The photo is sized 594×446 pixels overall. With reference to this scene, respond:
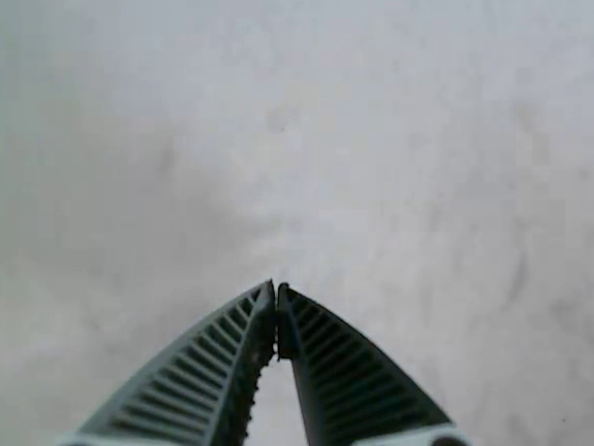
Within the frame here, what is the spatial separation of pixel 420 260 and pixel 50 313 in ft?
0.395

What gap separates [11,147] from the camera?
14.7 cm

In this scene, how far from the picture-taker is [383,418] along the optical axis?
0.085 metres

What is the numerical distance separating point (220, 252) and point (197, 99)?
4.9cm

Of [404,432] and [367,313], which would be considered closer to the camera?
[404,432]

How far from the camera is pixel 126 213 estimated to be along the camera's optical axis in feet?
0.488

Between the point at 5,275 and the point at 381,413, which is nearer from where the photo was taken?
the point at 381,413

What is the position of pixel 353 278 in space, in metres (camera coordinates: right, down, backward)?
(0.019, 0.018, -0.152)

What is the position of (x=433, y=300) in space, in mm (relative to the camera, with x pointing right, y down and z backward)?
(45, 25, -154)

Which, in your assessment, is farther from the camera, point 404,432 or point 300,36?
point 300,36

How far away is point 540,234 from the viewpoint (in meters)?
0.154

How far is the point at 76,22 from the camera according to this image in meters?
0.143

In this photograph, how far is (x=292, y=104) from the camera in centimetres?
14.7

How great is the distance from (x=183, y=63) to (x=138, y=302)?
7.7cm

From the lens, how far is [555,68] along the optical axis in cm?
15.0

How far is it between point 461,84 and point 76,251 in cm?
13.4

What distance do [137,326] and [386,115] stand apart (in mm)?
105

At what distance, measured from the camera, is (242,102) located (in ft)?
0.481

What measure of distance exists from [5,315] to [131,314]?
40 mm

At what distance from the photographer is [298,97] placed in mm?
147

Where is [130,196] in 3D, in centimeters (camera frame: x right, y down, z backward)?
(-5.3, -0.9, -14.8)
